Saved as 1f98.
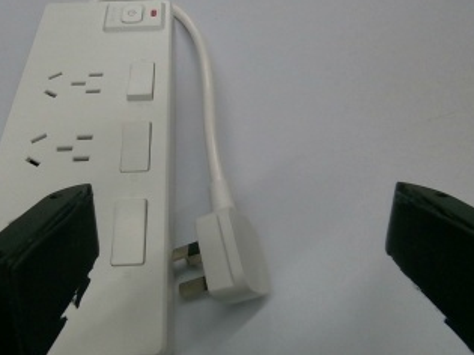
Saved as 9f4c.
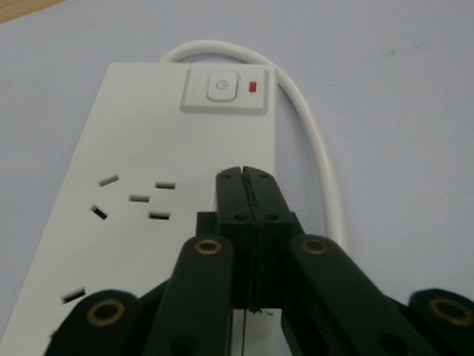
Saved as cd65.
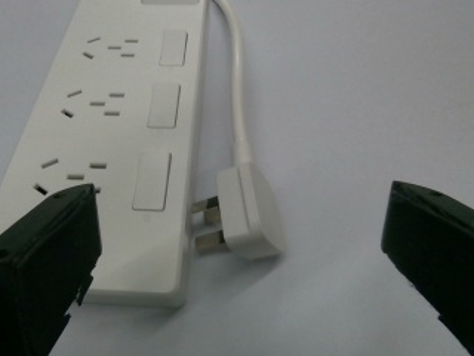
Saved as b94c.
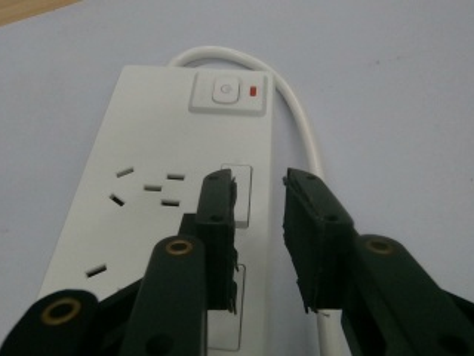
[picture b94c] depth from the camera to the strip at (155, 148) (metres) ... 0.15
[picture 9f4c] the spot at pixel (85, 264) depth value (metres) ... 0.11
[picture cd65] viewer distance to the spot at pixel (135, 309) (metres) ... 0.14
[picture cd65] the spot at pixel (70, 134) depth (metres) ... 0.15
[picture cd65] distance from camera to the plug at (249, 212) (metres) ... 0.13
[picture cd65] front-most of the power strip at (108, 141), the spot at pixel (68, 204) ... spot at pixel (68, 204)
